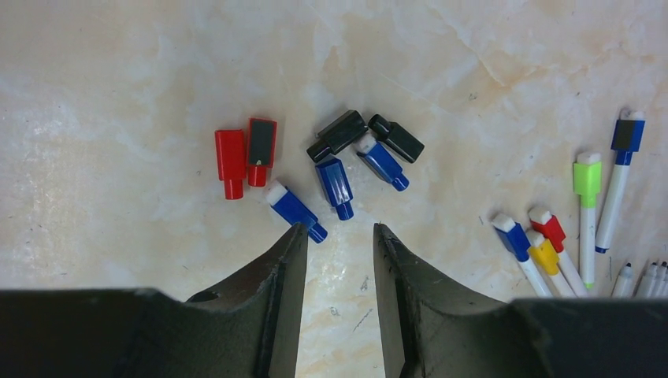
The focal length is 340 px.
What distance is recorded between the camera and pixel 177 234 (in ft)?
0.568

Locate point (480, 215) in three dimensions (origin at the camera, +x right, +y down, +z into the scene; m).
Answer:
(0.096, 0.018, 0.231)

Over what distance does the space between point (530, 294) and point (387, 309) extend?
0.211 m

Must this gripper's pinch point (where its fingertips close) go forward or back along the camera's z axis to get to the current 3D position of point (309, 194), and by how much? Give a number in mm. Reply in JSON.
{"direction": "forward", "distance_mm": 41}

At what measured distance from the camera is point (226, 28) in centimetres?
15.9

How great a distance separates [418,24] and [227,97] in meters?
0.111

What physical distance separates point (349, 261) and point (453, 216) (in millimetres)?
75

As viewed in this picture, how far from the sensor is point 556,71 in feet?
0.733

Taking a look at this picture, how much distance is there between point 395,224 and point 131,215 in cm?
14.5

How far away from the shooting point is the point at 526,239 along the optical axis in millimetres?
231

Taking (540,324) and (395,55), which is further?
(395,55)

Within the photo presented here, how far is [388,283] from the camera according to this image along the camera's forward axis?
10.1 cm

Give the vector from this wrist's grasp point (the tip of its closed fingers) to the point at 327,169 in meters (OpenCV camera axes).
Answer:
(-0.007, -0.030, 0.030)

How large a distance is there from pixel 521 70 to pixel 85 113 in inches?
9.51

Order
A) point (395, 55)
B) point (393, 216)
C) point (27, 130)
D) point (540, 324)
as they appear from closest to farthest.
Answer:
point (540, 324) < point (27, 130) < point (395, 55) < point (393, 216)

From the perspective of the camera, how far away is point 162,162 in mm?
164

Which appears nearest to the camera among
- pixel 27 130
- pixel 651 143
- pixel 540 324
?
pixel 540 324

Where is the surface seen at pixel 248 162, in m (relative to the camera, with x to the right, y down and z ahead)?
(-0.044, -0.013, 0.165)

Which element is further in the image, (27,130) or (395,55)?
(395,55)

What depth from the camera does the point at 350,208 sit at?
19.0 cm

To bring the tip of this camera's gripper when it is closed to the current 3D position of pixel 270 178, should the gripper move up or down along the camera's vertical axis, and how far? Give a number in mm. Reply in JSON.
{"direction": "up", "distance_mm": 25}

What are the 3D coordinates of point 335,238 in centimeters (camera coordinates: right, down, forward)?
(-0.2, 2.9, 20.1)

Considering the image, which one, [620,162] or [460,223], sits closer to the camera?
[460,223]

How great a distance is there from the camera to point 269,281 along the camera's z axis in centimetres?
8.4

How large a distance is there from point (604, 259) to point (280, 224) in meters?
0.275

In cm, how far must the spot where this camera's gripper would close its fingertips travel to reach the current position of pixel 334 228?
5.1

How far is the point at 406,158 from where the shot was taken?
0.631 feet
